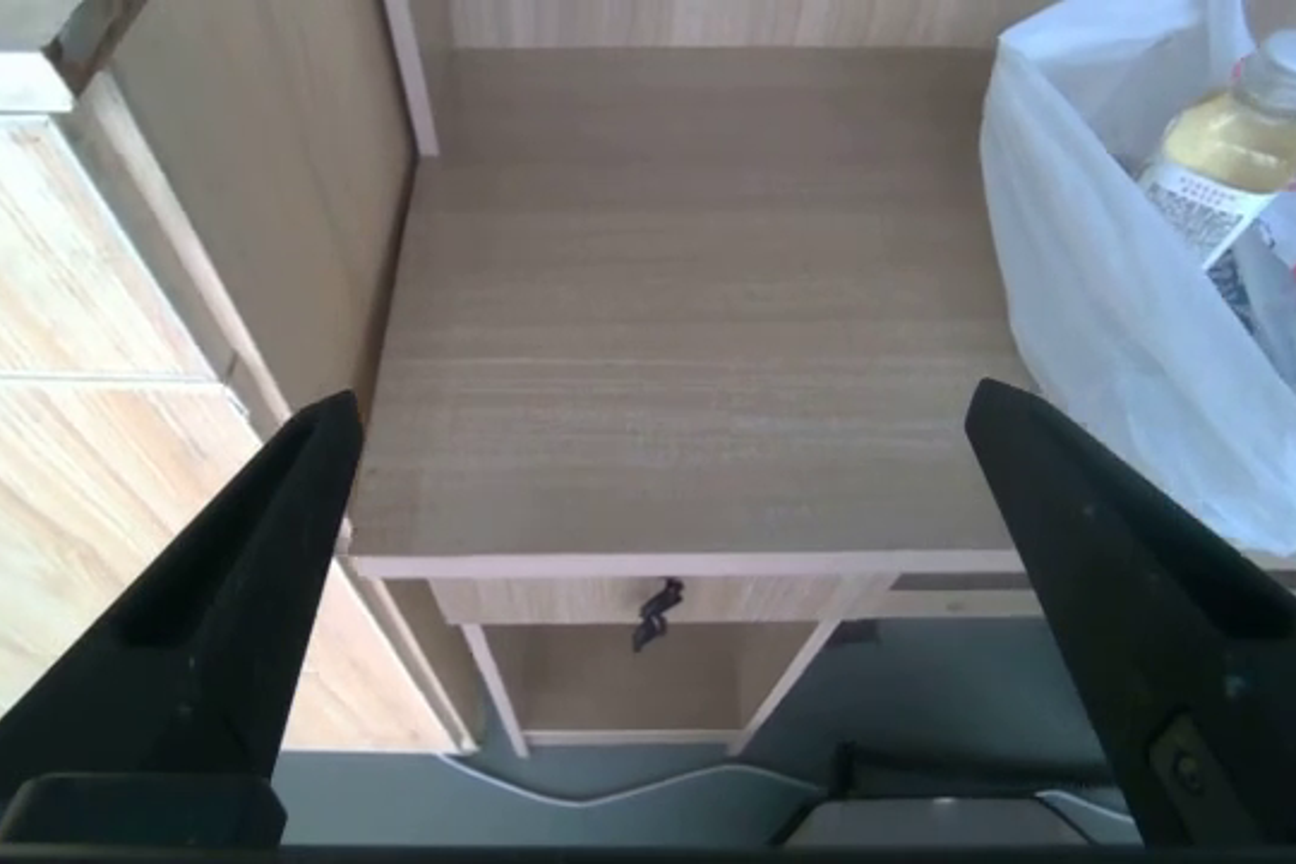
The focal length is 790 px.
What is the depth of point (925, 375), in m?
0.486
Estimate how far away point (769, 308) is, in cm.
51.4
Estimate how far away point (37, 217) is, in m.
0.258
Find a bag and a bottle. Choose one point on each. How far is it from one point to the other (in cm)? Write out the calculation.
Bag: pixel (1146, 356), depth ≈ 39.5 cm
Bottle: pixel (1237, 145), depth ≈ 39.1 cm
Offset in the image plane ≈ 11.4 cm
Depth offset = 39.5 - 39.1 = 0.4 cm
Total distance = √(offset in the image plane² + depth offset²) = √(11.4² + 0.4²) = 11.4 cm
